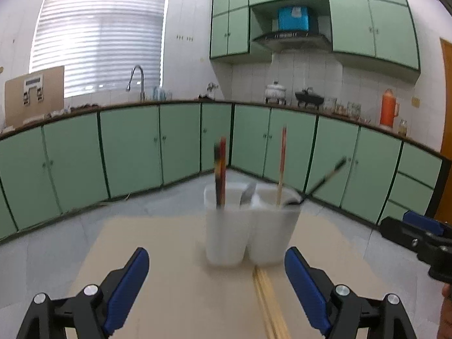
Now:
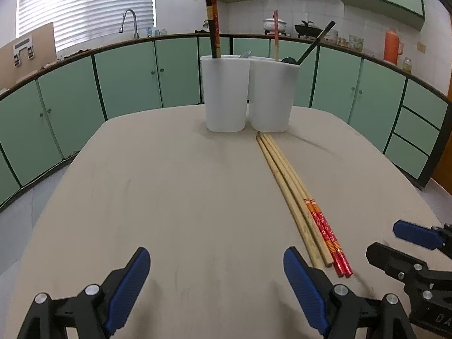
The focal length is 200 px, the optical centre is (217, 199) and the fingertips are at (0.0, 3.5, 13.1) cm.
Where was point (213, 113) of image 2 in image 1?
[213, 251]
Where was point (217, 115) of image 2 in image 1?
[217, 253]
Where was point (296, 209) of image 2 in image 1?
out of view
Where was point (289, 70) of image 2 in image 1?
[290, 215]
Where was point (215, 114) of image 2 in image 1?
[214, 253]
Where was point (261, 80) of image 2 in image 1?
[261, 224]
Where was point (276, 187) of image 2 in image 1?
[265, 338]
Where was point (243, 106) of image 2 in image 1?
[242, 246]
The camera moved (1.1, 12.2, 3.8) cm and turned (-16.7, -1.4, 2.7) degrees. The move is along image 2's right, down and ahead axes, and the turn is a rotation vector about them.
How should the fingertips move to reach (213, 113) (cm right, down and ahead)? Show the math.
Same point in image 1: (213, 251)
Lens distortion: too large to triangulate
Depth by eye ~ 28.7 cm
Right of the camera ~ -0.7 cm
Down from the camera ~ -13.2 cm
From the fingertips = (right, down, depth) - fingertips = (-0.7, -13.2, 28.7) - (0.0, 3.5, 13.1) = (-0.7, -16.7, 15.6) cm
Between the fingers? no
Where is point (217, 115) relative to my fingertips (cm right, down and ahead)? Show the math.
Same point in image 1: (217, 253)
Lens distortion: too large to triangulate
Depth by eye ~ 28.8 cm
Right of the camera ~ 0.0 cm
Down from the camera ~ -12.8 cm
From the fingertips = (right, down, depth) - fingertips = (0.0, -12.8, 28.8) - (0.0, 3.5, 13.1) = (0.0, -16.3, 15.7) cm
Between the fingers? no
